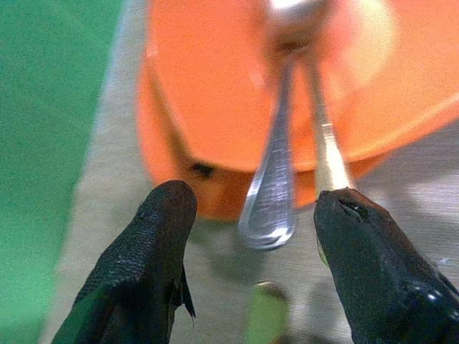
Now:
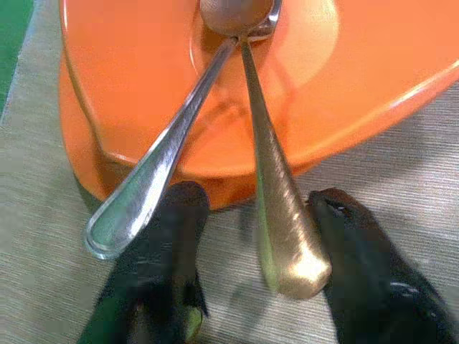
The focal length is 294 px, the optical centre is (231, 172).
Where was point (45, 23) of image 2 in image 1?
[121, 69]
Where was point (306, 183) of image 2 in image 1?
[373, 183]
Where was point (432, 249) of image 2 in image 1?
out of view
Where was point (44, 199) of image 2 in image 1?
[126, 218]
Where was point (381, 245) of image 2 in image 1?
on the gripper
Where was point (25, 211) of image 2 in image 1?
[111, 230]
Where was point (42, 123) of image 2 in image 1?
[122, 152]
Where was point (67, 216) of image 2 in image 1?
hidden
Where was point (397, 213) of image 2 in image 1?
out of view
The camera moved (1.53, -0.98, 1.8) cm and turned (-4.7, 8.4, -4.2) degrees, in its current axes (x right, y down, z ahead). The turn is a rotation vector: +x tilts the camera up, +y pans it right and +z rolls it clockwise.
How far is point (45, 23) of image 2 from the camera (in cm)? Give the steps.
In image 1: (121, 69)
Lens distortion: small
Without the rotation = (121, 69) rotated by (4.7, -8.4, 4.2) degrees = (73, 22)
Shift in x = 73 - 45 = 28 px
Pixels from centre = 73 - 231 = -158 px
Depth = (focal length × move right - pixels from centre × move ahead) / shift = (294 × 1.53 - (-158) × 1.8) / 28 = (449.82 - (-284.4)) / 28 = 734.22 / 28 = 26.2 cm
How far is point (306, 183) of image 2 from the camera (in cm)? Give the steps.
In image 1: (373, 183)
Lens distortion: small
Without the rotation = (373, 183) rotated by (4.7, -8.4, 4.2) degrees = (323, 167)
Shift in x = 323 - 306 = 17 px
Pixels from centre = 323 - 231 = 92 px
Depth = (focal length × move right - pixels from centre × move ahead) / shift = (294 × 1.53 - 92 × 1.8) / 17 = (449.82 - 165.6) / 17 = 284.22 / 17 = 16.7 cm
